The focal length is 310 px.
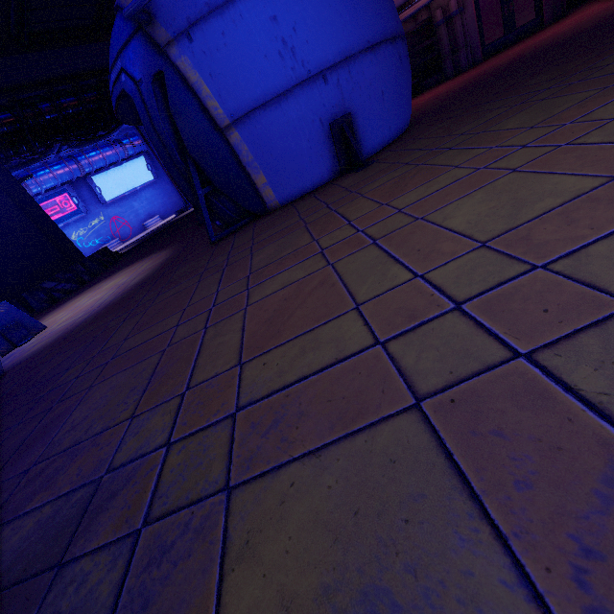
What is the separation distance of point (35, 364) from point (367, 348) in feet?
19.2

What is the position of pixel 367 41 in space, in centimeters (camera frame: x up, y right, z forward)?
(487, 112, 564)

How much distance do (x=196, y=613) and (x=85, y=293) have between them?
38.9ft

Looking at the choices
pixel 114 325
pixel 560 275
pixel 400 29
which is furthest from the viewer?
pixel 400 29

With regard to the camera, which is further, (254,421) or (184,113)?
(184,113)

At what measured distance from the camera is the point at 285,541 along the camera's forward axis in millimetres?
1040

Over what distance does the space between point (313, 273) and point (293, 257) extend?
723 millimetres

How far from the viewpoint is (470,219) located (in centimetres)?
229

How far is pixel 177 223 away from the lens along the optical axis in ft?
63.1

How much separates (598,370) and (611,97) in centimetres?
361

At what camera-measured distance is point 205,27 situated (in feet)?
16.5

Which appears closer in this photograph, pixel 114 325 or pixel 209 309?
pixel 209 309

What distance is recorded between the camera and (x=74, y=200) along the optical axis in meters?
31.6

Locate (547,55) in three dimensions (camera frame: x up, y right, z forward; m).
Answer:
(5.66, 5.40, 6.90)

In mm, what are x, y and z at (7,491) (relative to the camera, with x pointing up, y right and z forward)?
(-1287, -2089, 2139)

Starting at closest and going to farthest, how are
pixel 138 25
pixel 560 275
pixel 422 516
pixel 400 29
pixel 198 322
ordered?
pixel 422 516
pixel 560 275
pixel 198 322
pixel 138 25
pixel 400 29

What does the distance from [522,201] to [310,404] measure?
6.67 ft

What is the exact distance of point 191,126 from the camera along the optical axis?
5688 millimetres

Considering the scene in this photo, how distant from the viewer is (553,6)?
13.0 m

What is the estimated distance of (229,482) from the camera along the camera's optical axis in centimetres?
134

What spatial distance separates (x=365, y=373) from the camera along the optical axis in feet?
4.93

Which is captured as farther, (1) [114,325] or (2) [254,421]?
(1) [114,325]

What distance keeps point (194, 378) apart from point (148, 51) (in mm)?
6359
